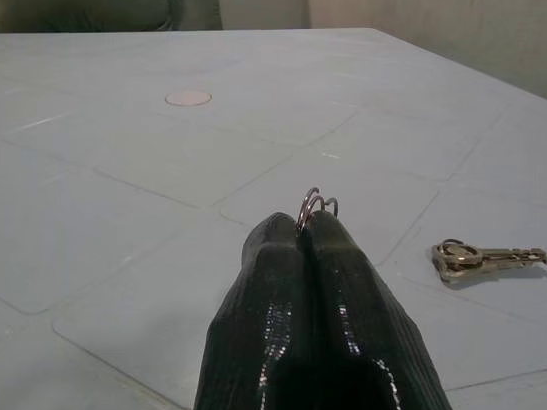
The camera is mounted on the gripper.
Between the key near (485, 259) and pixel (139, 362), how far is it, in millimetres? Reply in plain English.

Somewhere around 164 millimeters.

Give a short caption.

Black gripper with metal rings over a white table

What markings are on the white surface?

Thin dark lines run across it, some meeting at corners.

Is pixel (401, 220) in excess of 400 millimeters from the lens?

No

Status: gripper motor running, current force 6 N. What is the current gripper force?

6 N

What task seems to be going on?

The gripper seems to be picking up or moving small metal rings.

